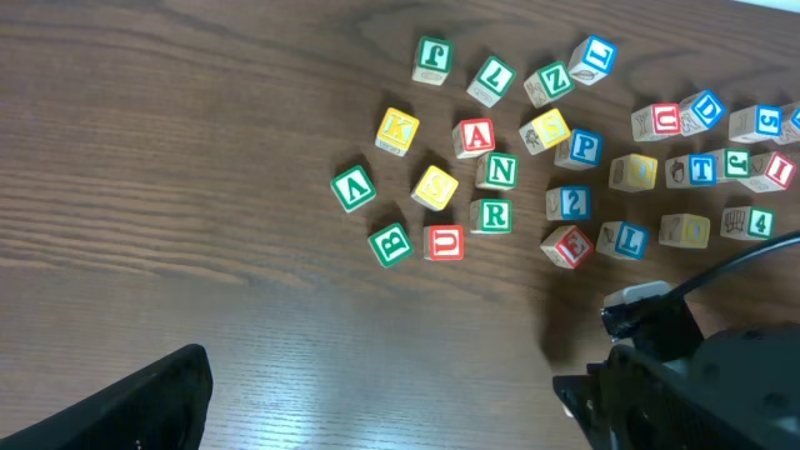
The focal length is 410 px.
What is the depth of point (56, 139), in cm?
34.8
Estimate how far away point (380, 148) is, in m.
0.39
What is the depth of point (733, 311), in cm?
43.2
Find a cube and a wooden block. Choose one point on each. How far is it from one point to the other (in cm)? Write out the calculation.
Cube: at (351, 185), depth ≈ 35.1 cm
Wooden block: at (593, 58), depth ≈ 38.7 cm
Difference in the image plane ≈ 26.0 cm
Depth difference = 38.7 - 35.1 = 3.6 cm
Distance = √(difference in the image plane² + depth difference²) = √(26.0² + 3.6²) = 26.2 cm
